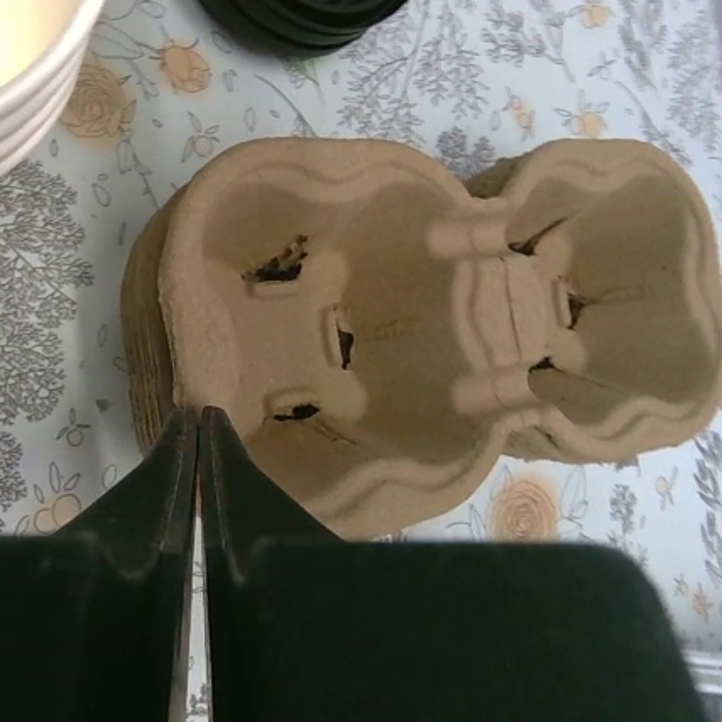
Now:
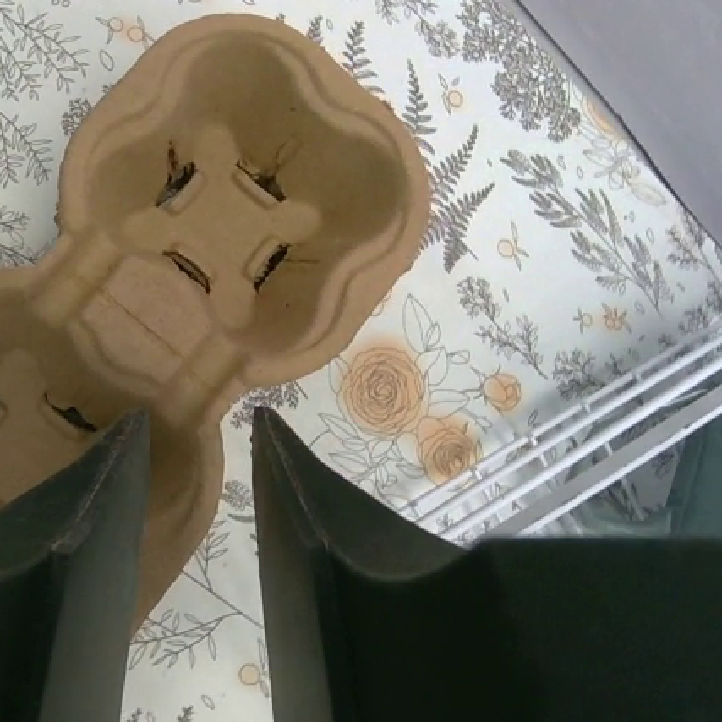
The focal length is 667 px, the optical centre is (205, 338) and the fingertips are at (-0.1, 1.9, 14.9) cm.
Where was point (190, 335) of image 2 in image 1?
[534, 350]
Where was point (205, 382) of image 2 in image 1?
[498, 398]
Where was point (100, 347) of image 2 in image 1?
[474, 297]
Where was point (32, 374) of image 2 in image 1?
[336, 283]
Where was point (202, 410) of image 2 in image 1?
[495, 413]
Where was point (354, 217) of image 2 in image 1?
[633, 380]
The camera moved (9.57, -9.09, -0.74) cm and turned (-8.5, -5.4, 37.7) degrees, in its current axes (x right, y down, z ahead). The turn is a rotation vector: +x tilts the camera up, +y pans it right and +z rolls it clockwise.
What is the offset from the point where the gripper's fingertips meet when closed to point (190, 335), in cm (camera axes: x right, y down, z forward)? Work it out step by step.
In image 1: (534, 350)
Lens distortion: small
With the camera's turn undone = (534, 350) rotated by (8.5, 5.4, -37.7) degrees = (523, 12)
Parallax in x = 523 − 190 = 333 px
Pixels from centre = 523 − 205 = 318 px
Depth = (focal length × move right − pixels from centre × move ahead) ÷ parallax = (667 × 9.57 − 318 × (-0.74)) ÷ 333 = (6383.19 − (-235.32)) ÷ 333 = 6618.51 ÷ 333 = 19.9 cm
Right of the camera = (x − centre x) × depth ÷ focal length = (190 − 205) × 19.9 ÷ 667 = -0.4 cm
Down from the camera = (y − centre y) × depth ÷ focal length = (335 − 338) × 19.9 ÷ 667 = -0.1 cm
From the fingertips = (right, down, depth) − fingertips = (-0.4, -0.1, 19.9) − (-0.1, 1.9, 14.9) = (-0.3, -2.0, 5.0) cm
Is that point where the fingertips would close? no
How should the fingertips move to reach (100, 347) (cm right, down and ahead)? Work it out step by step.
In image 1: (474, 297)
Lens distortion: small
With the camera's turn undone = (474, 297) rotated by (8.5, 5.4, -37.7) degrees = (436, 8)
Parallax in y = 8 − 347 = -339 px
Pixels from centre = 8 − 338 = -330 px
Depth = (focal length × move down − pixels from centre × move ahead) ÷ parallax = (667 × (-9.09) − (-330) × (-0.74)) ÷ (-339) = (-6063.03 − 244.2) ÷ (-339) = -6307.23 ÷ (-339) = 18.6 cm
Right of the camera = (x − centre x) × depth ÷ focal length = (100 − 205) × 18.6 ÷ 667 = -2.9 cm
Down from the camera = (y − centre y) × depth ÷ focal length = (347 − 338) × 18.6 ÷ 667 = 0.3 cm
From the fingertips = (right, down, depth) − fingertips = (-2.9, 0.3, 18.6) − (-0.1, 1.9, 14.9) = (-2.8, -1.6, 3.7) cm
Is that point where the fingertips would close? no
